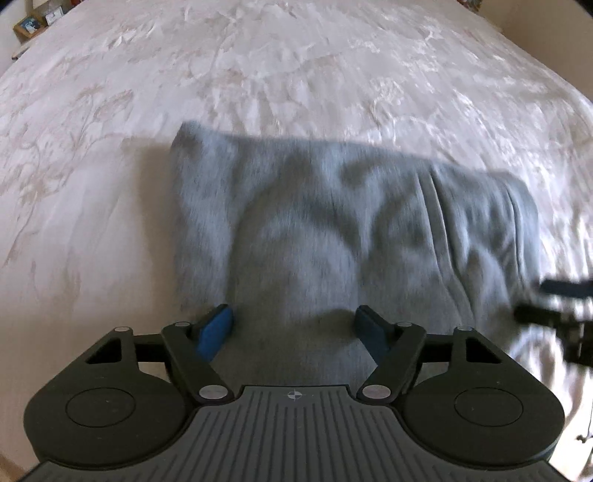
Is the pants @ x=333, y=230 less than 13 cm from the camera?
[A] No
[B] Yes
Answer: A
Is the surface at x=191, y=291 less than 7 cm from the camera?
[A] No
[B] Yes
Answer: A
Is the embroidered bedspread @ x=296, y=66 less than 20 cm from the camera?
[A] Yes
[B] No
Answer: B
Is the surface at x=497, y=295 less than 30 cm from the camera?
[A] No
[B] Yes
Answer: B
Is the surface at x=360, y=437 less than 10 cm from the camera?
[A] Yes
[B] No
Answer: A
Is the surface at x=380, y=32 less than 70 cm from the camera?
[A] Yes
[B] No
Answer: A
